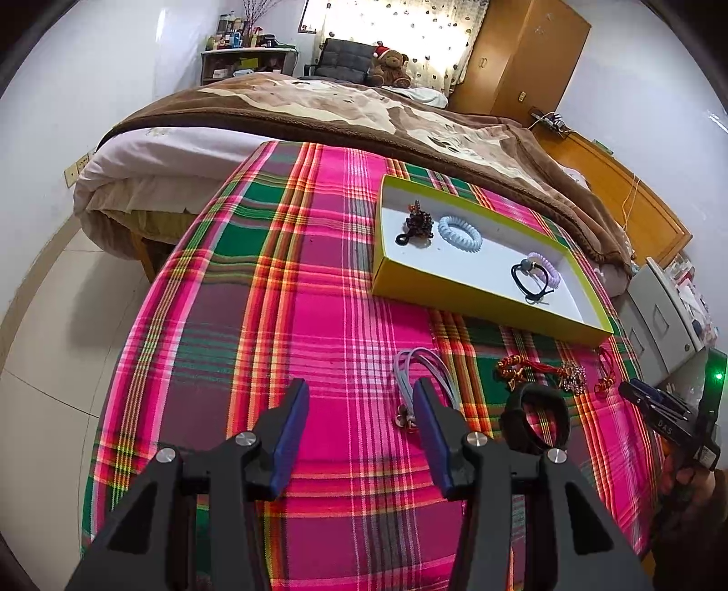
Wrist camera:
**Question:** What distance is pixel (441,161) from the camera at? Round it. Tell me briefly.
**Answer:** Its depth is about 20 inches.

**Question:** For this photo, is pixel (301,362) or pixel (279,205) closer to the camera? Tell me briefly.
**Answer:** That's pixel (301,362).

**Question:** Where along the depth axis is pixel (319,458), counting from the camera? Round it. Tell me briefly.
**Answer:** The depth is 5 inches.

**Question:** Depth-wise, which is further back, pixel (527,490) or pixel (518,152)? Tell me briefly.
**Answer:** It's pixel (518,152).

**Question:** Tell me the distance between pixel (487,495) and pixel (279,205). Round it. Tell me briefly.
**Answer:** About 10 inches.

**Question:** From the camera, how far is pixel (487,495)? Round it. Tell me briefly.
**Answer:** Maybe 2 inches.

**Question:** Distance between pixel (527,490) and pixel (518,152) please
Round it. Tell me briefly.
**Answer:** About 66 inches apart.

